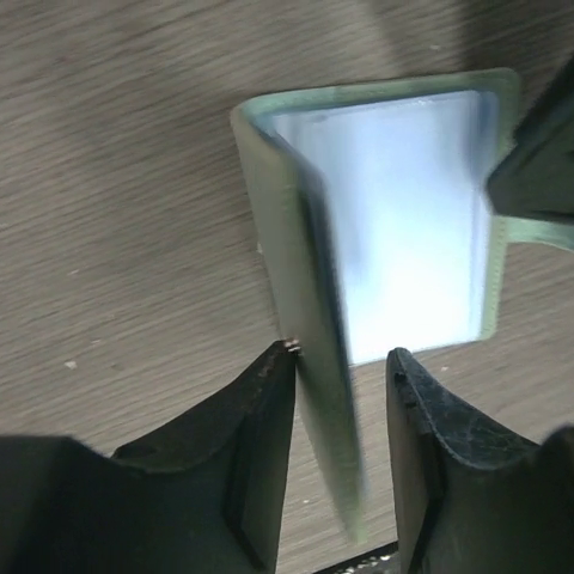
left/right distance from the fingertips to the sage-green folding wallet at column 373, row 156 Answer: Best guess: 0.011m right.
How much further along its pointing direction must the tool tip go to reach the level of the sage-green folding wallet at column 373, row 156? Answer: 0.056m from the fingertips.
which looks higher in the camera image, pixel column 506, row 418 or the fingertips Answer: In the camera image, the fingertips appear higher than pixel column 506, row 418.
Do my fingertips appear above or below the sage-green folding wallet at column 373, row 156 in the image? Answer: The fingertips appear below the sage-green folding wallet at column 373, row 156 in the image.
